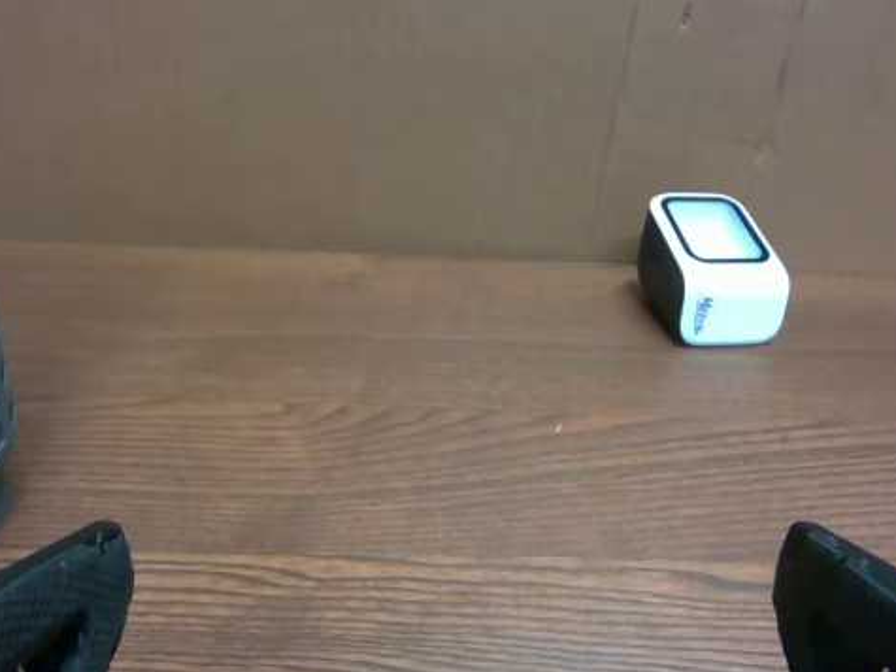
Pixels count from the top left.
How about the small white box scanner, does it exceed 80 mm across? Yep
